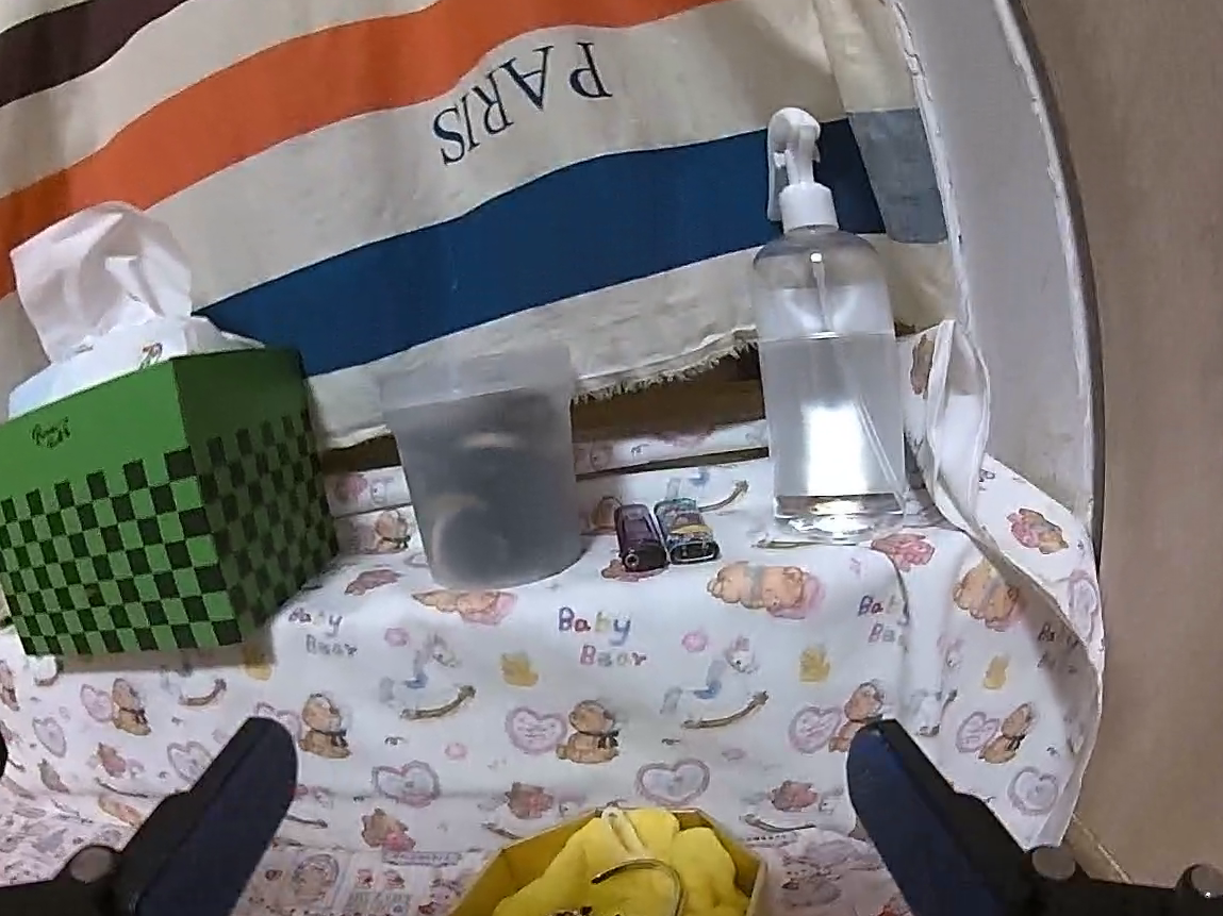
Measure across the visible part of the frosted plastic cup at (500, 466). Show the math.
Real size ~ 7.9 cm
Edge pixels: (409, 492), (573, 446)
Size in pixels = sqrt((573 - 409)**2 + (492 - 446)**2) = 170 px
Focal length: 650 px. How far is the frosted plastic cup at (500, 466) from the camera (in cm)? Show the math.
Distance = focal length * real size / size in pixels = 650 * 7.9 / 170 = 30.2 cm
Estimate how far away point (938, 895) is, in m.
0.069
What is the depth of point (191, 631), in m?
0.267
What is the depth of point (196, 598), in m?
0.261
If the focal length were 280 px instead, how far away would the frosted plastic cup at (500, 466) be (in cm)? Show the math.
Distance = focal length * real size / size in pixels = 280 * 7.9 / 170 = 13.0 cm
